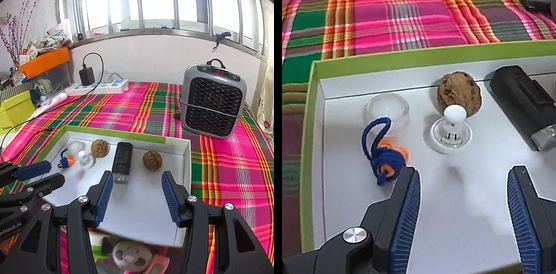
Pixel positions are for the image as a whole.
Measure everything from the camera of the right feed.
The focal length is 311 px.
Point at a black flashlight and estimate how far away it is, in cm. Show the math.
Location: (528, 106)
Edge pixels: (510, 121), (547, 93)
Size in the image = sqrt((547 - 510)**2 + (121 - 93)**2) = 46 px
Physical size ~ 3.2 cm
Distance from the camera = focal length * physical size / size in the image = 311 * 3.2 / 46 = 21.6 cm
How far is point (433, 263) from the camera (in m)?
0.140
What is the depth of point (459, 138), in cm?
18.2
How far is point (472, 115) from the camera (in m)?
0.212
